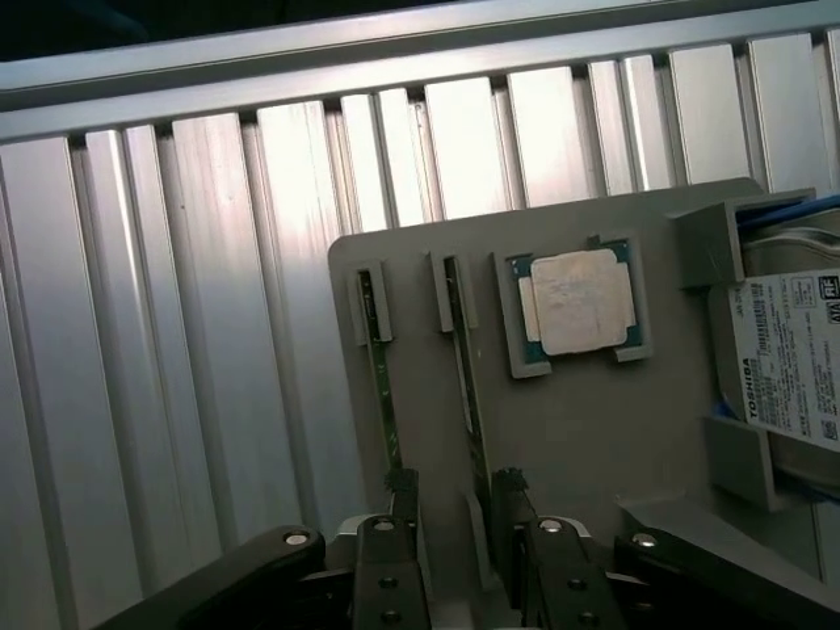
Give your best guess for how wide the square silver processor chip is.
Answer: around 5 centimeters
From the square silver processor chip @ (575, 301), how far is the holder @ (591, 433)?
Answer: around 6 centimeters
closer to camera: the holder or the hard drive?
Answer: the hard drive
